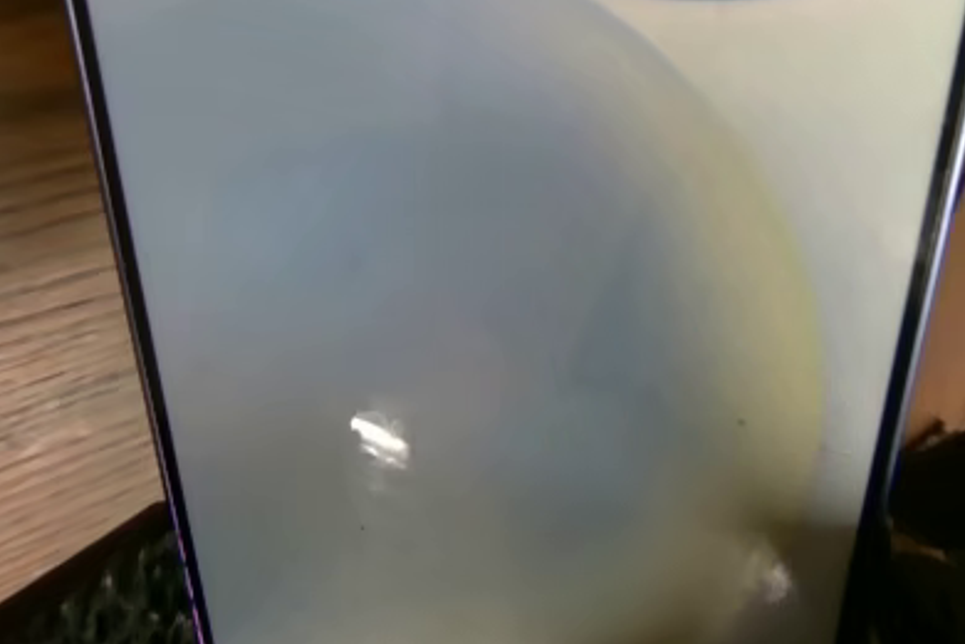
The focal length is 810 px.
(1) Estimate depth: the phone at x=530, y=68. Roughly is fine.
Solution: Around 7 centimeters
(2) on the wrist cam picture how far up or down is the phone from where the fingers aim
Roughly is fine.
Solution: 6 centimeters up
